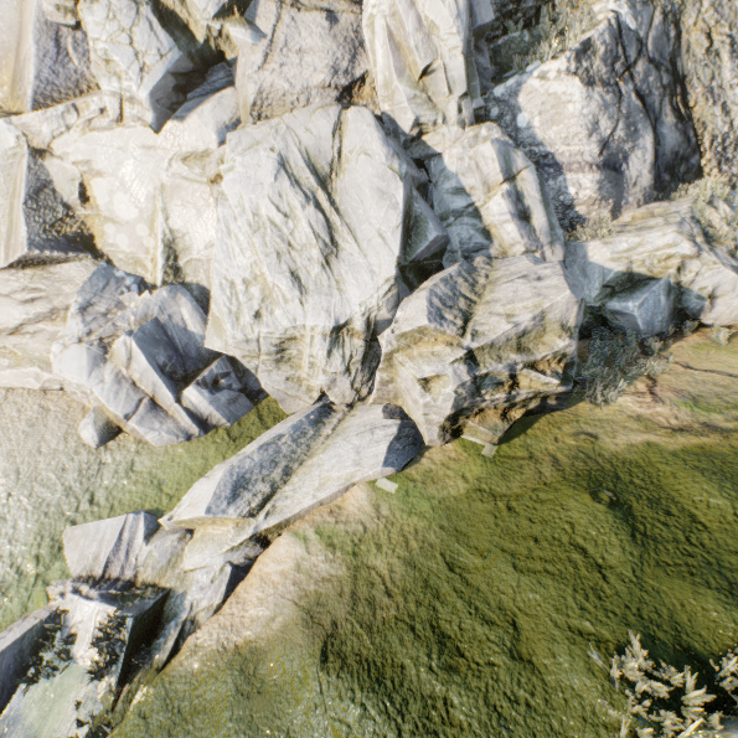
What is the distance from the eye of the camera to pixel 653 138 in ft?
29.3

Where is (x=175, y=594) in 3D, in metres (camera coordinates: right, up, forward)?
(-3.41, -3.99, 6.93)

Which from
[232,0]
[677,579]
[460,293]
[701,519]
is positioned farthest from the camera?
[232,0]

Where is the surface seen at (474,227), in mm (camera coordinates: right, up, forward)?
(2314, 3085, 8759)

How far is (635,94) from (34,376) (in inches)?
643

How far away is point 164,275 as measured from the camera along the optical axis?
33.6 ft

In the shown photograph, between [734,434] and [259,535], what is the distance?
26.0 ft

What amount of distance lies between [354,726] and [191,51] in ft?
44.8

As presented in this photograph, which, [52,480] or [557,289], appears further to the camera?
[52,480]

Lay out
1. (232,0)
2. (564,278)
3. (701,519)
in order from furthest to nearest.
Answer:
(232,0) > (564,278) > (701,519)

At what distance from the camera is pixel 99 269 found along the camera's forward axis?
10180 millimetres

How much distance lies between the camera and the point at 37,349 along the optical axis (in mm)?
10759

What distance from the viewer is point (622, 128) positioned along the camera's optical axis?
8824 mm

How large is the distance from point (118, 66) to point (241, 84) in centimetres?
297

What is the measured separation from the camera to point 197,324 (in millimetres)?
9729

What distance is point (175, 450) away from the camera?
9.12m

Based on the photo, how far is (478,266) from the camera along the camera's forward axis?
7.98 meters

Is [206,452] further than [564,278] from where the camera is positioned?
Yes

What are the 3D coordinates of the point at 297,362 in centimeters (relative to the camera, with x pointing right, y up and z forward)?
(-156, 12, 865)

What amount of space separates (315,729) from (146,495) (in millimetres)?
5886

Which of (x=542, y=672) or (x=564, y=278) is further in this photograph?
(x=564, y=278)

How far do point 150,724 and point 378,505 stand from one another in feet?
13.8

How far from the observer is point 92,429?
31.0 ft
